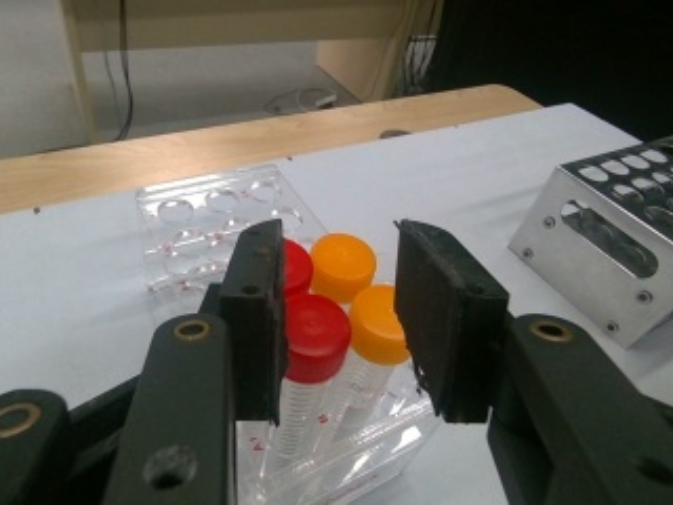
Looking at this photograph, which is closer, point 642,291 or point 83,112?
point 642,291

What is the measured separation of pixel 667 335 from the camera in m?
0.32

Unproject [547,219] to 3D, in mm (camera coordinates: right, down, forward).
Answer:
(142, -22, 324)

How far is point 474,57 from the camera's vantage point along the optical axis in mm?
1428

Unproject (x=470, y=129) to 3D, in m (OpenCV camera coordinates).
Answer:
(0.139, -0.130, 0.495)

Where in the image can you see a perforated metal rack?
(648,243)

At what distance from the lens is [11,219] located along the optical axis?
0.932ft

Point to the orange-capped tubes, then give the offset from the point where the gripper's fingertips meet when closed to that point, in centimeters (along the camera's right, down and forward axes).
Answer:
[379,320], offset (1.2, 1.6, 1.2)

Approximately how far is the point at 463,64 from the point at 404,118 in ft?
3.44

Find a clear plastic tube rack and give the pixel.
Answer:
(207, 211)

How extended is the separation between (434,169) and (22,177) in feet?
1.15

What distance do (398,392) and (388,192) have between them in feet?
0.78

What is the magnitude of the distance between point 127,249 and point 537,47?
1.27m

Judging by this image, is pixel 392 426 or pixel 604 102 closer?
pixel 392 426

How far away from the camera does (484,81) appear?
1.41 meters

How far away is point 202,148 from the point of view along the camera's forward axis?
422mm

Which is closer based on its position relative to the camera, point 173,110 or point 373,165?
point 373,165

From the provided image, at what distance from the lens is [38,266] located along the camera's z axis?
0.859ft

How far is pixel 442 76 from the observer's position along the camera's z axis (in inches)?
57.79

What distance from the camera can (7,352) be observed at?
219 mm
